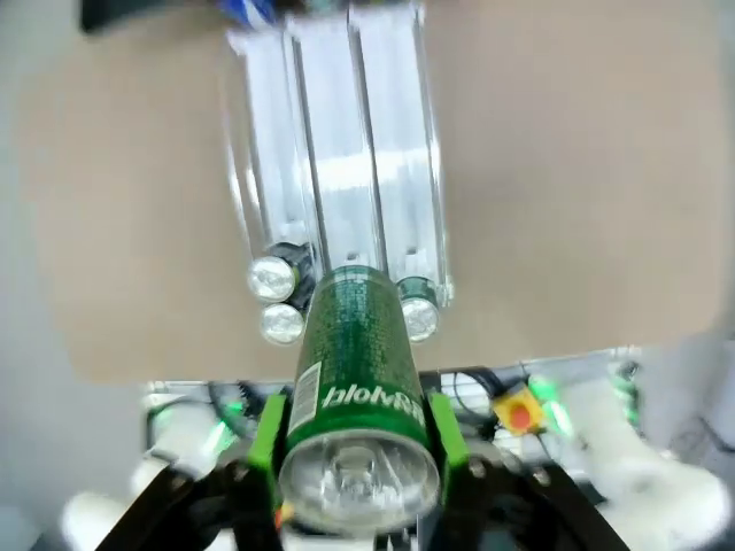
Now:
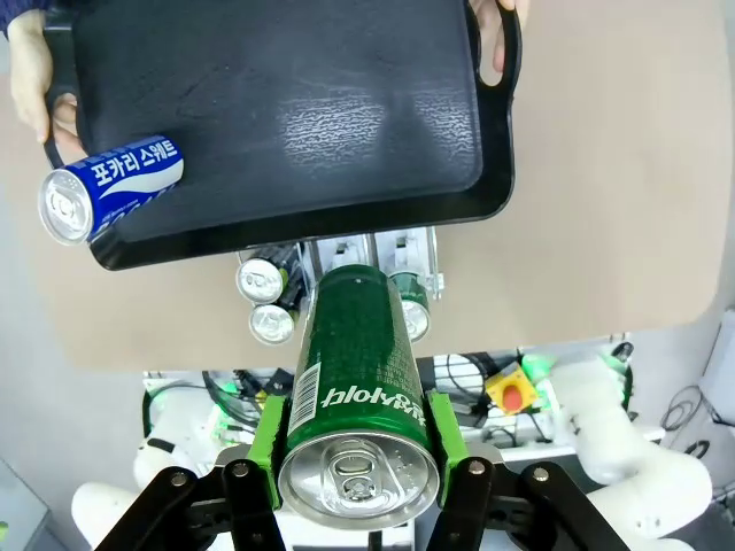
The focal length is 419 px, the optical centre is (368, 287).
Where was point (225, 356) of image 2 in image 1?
[231, 362]
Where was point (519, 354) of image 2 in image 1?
[525, 374]
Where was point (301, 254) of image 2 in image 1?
[313, 259]
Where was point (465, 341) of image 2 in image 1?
[472, 355]
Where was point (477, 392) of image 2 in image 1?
[483, 413]
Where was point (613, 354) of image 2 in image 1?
[618, 373]
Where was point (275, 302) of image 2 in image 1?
[285, 301]
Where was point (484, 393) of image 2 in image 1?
[490, 413]
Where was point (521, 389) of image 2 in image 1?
[528, 408]
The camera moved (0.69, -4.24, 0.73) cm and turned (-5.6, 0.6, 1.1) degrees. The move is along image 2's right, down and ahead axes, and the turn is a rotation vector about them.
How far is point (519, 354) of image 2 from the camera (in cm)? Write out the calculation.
Same point in image 1: (525, 374)
Lens distortion: too large to triangulate
Depth by eye ≈ 76.0 cm
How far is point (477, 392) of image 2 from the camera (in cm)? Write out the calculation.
Same point in image 1: (483, 413)
Lens distortion: too large to triangulate
Depth by eye ≈ 80.5 cm
